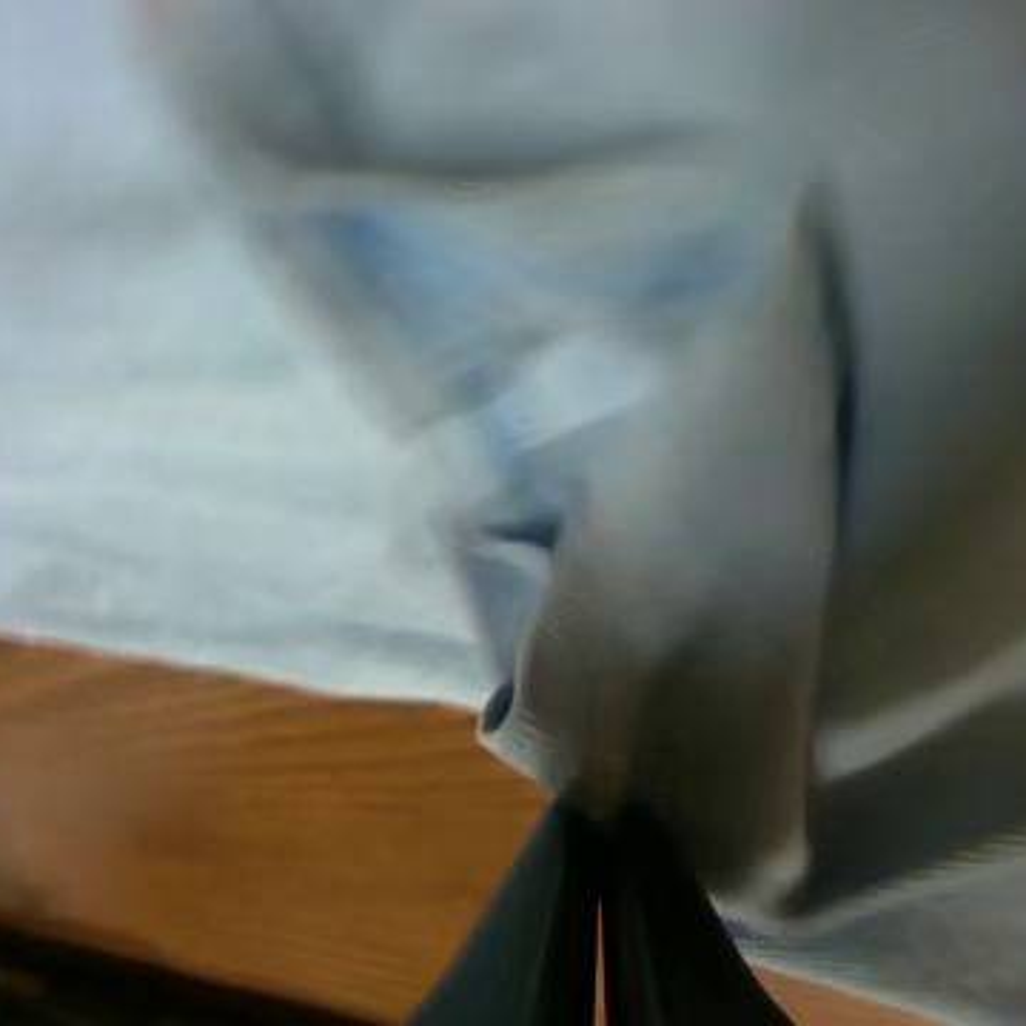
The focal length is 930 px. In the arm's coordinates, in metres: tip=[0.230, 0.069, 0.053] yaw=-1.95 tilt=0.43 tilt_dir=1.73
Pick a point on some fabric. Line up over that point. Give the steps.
Fabric: pixel (696, 371)
Where the gripper would land: (738, 535)
Error right in the picture ≈ -0.010 m
Error up in the picture ≈ 0.023 m
Picture right, in the arm's axes = (cos(yaw), sin(yaw)) = (cos(-1.95), sin(-1.95)) = (-0.370, -0.929)
Picture up, in the arm's axes = (-sin(yaw), cos(yaw)) = (0.929, -0.370)
Move = error right × picture right + error up × picture up = -0.010 × (-0.370, -0.929) + 0.023 × (0.929, -0.370) = (0.025, 0.001) m
Target = tip + move = (0.230, 0.069) + (0.025, 0.001) = (0.255, 0.070) m
Length of the move = √(0.025² + 0.001²) = 0.025 m
Lined up to begin with (within 0.02 m)? 0.025 ≥ 0.02, so no
